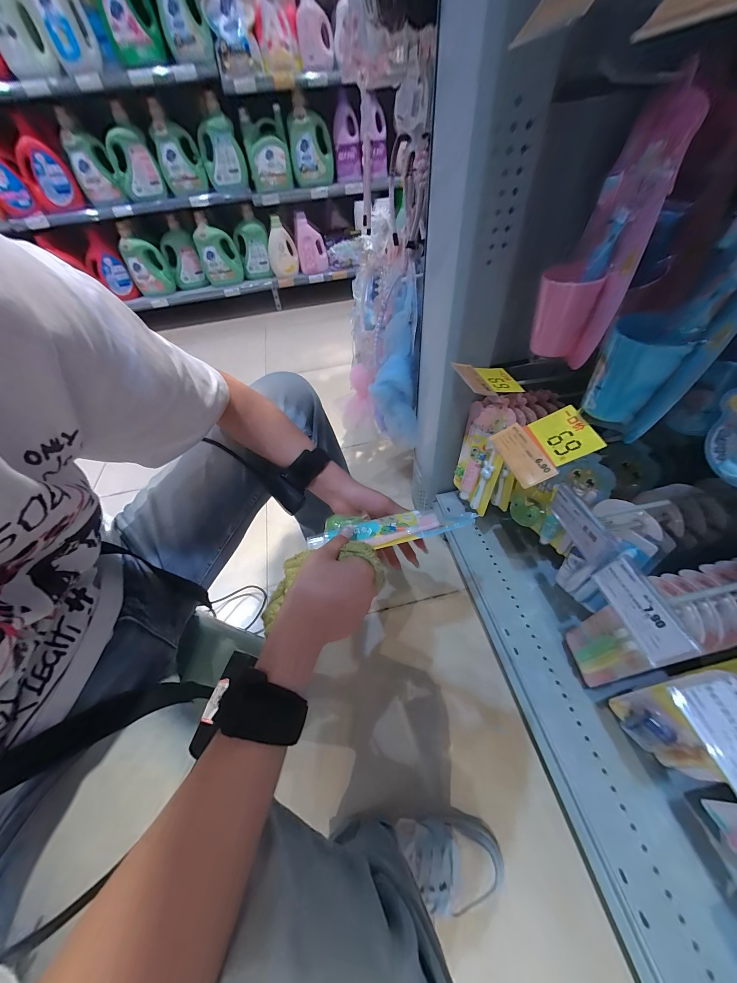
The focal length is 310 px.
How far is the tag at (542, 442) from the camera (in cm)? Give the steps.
Opposite edges: (506, 465), (585, 420)
Real span ~ 10.6 cm
Apparent span = sqrt((585 - 506)**2 + (465 - 420)**2) = 91 px
Distance = focal length * real span / apparent span = 310 * 10.6 / 91 = 36.1 cm
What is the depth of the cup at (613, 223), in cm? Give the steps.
Opposite edges: (692, 79), (539, 357)
Real span ~ 35.0 cm
Apparent span = sqrt((692 - 539)**2 + (357 - 79)**2) = 317 px
Distance = focal length * real span / apparent span = 310 * 35.0 / 317 = 34.2 cm
